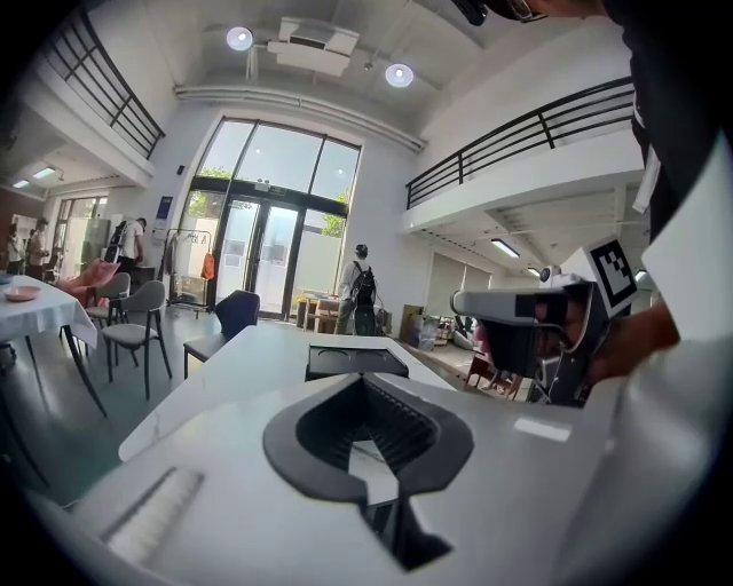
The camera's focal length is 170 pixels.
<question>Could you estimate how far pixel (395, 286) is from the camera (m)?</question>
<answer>4.19 m.</answer>
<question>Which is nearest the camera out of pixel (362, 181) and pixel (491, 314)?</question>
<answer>Pixel (491, 314).</answer>
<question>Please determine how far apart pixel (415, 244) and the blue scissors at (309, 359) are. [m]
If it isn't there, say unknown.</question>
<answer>unknown</answer>
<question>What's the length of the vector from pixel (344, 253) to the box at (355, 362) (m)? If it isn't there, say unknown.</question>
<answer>3.37 m.</answer>
